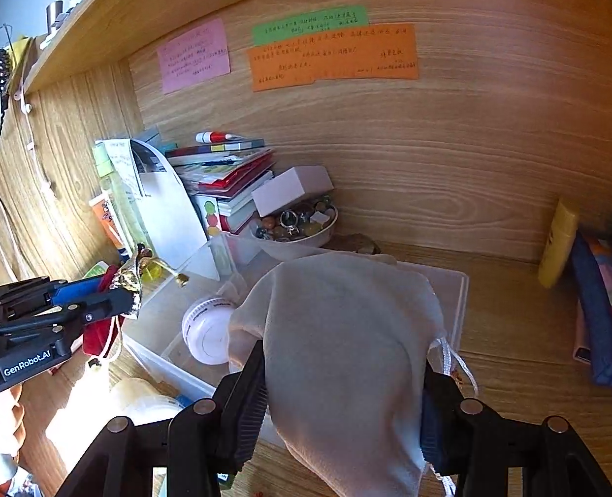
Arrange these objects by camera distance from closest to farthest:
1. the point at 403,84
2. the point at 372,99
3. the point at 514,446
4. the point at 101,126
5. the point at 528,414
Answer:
the point at 514,446, the point at 528,414, the point at 403,84, the point at 372,99, the point at 101,126

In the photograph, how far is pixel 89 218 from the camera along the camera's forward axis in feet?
1.351

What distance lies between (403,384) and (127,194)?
0.427 metres

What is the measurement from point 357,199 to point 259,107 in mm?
180

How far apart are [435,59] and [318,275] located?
10.72 inches

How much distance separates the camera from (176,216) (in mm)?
358

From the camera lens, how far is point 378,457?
7.2 centimetres

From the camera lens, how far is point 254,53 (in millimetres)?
328

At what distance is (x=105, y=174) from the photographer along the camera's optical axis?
1.095 feet

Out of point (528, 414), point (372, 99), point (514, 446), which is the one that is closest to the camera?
point (514, 446)

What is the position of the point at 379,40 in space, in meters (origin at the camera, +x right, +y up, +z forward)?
(0.071, 0.224, 0.262)

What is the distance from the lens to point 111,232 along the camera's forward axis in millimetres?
436

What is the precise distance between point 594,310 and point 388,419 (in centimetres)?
24.1

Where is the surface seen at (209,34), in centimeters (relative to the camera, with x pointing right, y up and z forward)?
(-14.0, 29.7, 33.0)

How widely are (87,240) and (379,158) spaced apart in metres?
0.463

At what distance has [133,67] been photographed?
0.409 meters

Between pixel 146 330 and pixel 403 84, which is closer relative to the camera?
pixel 146 330

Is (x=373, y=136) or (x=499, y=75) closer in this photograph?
(x=499, y=75)

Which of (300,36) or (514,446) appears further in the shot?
(300,36)

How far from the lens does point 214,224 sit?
36.2cm

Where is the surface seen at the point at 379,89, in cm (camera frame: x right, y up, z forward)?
(7.6, 17.6, 29.5)

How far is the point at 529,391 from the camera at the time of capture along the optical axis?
0.594 ft

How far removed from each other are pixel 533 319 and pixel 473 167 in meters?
0.177
